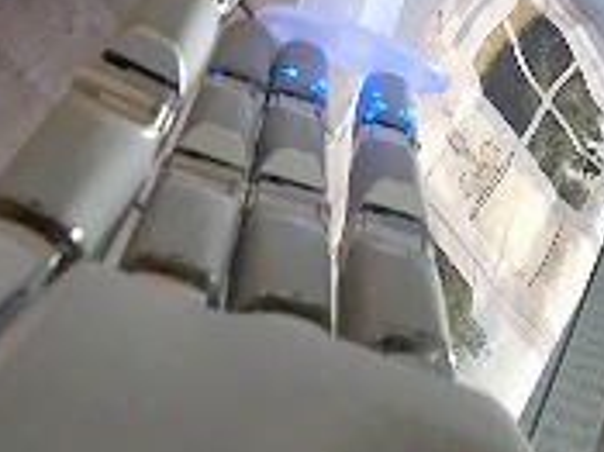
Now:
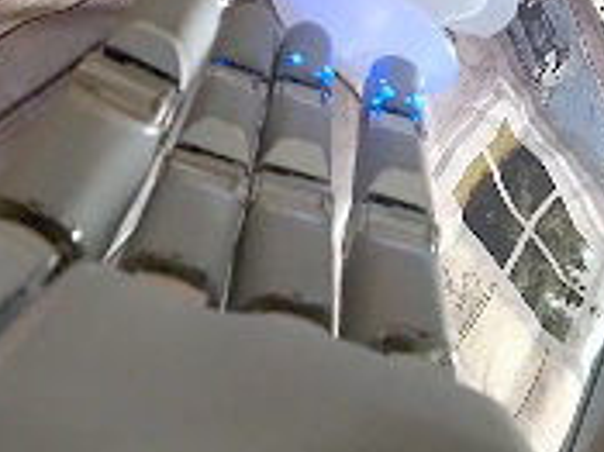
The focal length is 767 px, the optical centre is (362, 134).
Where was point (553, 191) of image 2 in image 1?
[572, 63]
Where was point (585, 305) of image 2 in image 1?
[601, 176]
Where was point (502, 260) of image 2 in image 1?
[519, 130]
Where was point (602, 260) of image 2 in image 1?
out of view
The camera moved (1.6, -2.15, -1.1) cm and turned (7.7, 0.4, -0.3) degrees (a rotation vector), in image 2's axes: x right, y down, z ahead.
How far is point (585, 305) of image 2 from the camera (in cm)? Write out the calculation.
Match in image 1: (601, 176)
Lens distortion: small, but non-square pixels can throw off triangulation
Estimated depth ≈ 102.5 cm
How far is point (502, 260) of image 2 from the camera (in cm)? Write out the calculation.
Match in image 1: (519, 130)
Lens distortion: small, but non-square pixels can throw off triangulation
Estimated depth ≈ 96.2 cm
